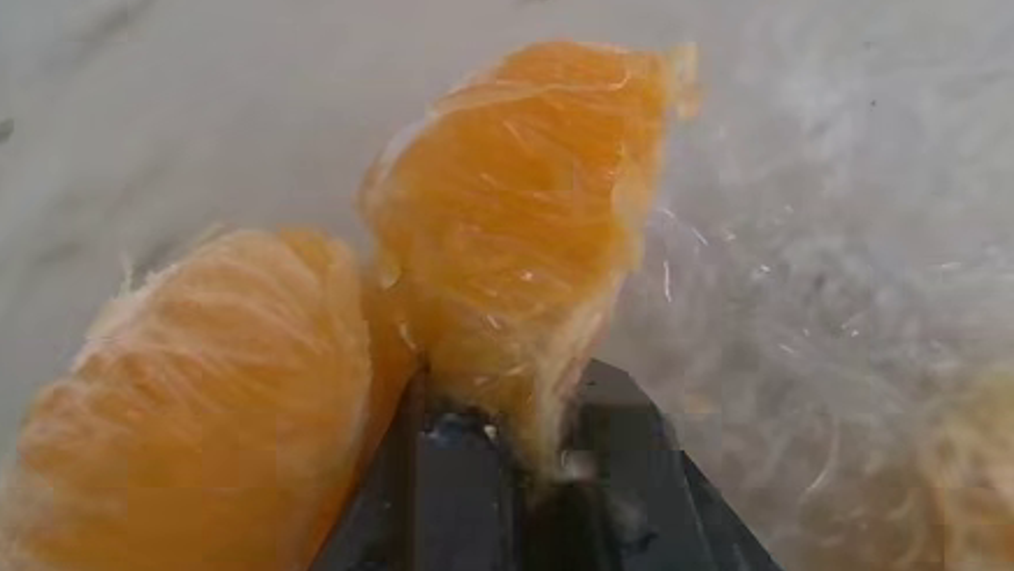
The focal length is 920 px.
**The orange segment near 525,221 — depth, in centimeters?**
8.0cm

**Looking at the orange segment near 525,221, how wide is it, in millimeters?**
25mm

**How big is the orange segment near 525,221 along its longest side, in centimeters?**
3.5cm

